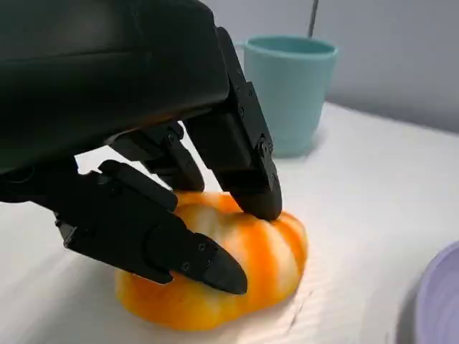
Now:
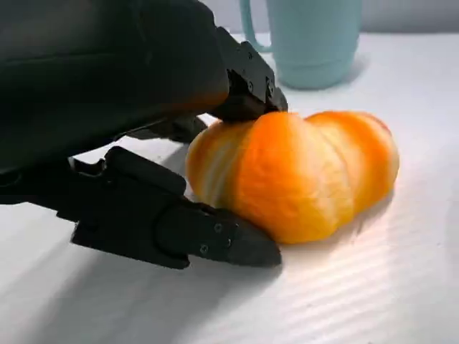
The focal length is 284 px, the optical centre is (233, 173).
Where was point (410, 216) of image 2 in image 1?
[330, 312]
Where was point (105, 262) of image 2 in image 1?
[49, 328]
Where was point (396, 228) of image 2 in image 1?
[317, 323]
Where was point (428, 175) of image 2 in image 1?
[350, 272]
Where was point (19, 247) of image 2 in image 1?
out of view
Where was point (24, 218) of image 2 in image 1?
out of view
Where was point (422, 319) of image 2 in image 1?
out of view
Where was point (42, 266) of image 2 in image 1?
out of view
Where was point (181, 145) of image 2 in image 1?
hidden
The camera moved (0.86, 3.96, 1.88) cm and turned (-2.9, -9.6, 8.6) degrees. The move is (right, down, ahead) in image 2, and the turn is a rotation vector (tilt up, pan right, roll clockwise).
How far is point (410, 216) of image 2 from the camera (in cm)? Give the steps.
Same point in image 1: (330, 312)
Lens distortion: small
Corrected for the turn = (330, 312) rotated by (2.9, 9.6, -8.6) degrees = (404, 285)
Parallax in y = 285 − 216 = 69 px
Pixels from centre = 285 − 173 = 112 px
Depth = (focal length × move down − pixels from centre × move ahead) / parallax = (284 × 3.96 − 112 × 1.88) / 69 = (1124.64 − 210.56) / 69 = 914.08 / 69 = 13.2 cm
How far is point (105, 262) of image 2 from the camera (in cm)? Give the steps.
Same point in image 1: (49, 328)
Lens distortion: too large to triangulate
Depth ≈ 14.6 cm
